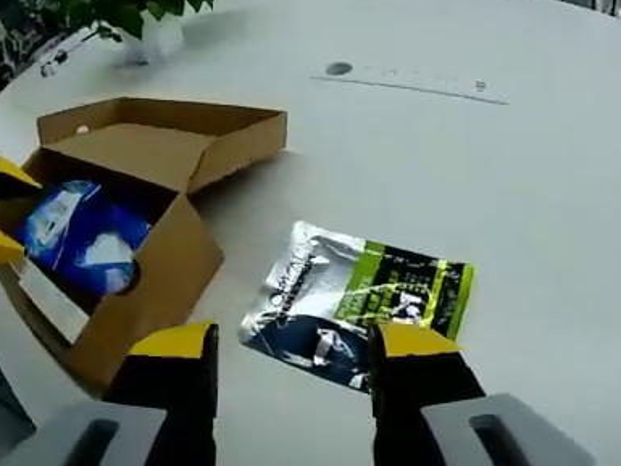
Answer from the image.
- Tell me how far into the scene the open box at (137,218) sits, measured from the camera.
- 0.271 m
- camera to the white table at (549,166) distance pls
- 0.299 m
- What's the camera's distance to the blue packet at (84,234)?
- 0.262 m
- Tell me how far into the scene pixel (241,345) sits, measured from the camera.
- 0.256 m
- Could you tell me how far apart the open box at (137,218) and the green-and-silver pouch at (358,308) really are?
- 0.200 m
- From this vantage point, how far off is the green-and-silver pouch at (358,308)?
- 0.260 m
